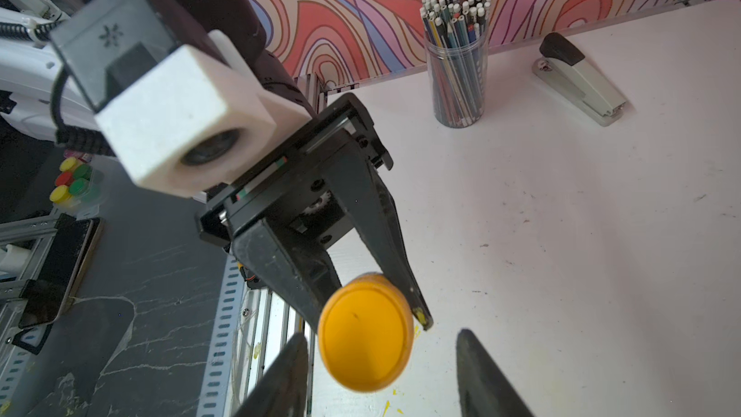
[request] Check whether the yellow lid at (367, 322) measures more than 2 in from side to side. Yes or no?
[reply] no
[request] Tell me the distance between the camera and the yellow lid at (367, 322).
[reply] The depth is 4.2 in.
